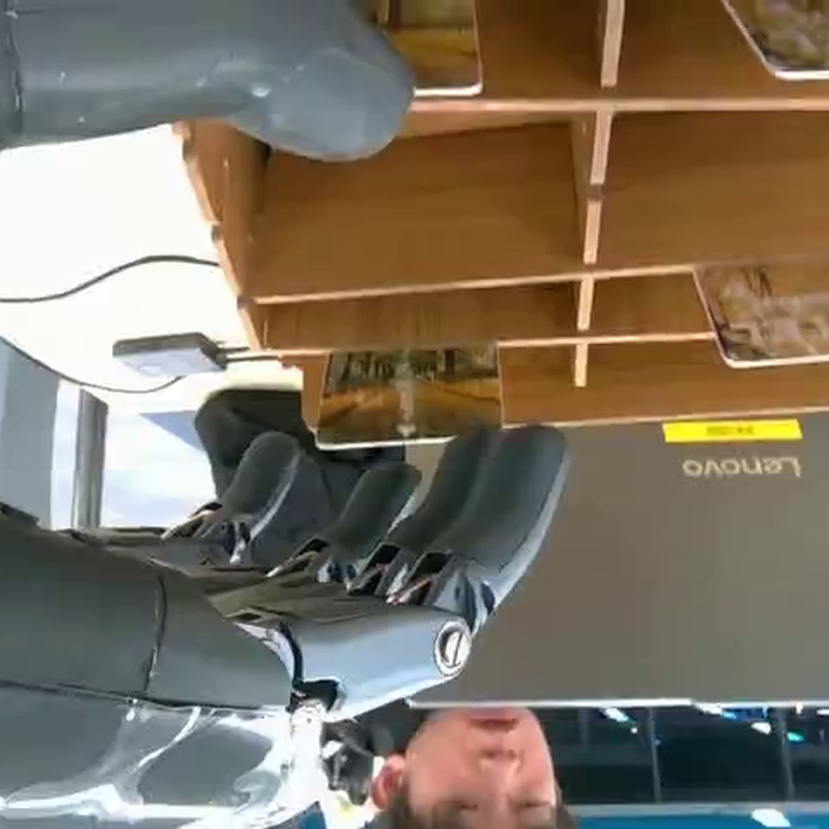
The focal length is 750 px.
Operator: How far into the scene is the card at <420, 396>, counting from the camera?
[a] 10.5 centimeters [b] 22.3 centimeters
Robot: b
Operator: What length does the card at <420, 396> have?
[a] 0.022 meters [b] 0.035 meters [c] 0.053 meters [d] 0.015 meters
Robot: c
